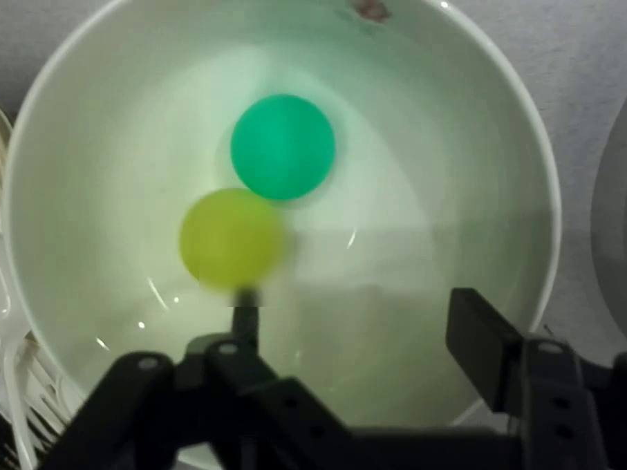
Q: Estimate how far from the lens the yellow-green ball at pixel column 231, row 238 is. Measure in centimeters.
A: 22.4 cm
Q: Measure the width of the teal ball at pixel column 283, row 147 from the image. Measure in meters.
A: 0.043 m
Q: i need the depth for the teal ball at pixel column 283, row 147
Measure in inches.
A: 8.2 in
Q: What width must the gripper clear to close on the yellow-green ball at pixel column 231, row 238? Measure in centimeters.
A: 4.6 cm
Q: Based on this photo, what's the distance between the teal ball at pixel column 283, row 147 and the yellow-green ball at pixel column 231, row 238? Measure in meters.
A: 0.046 m
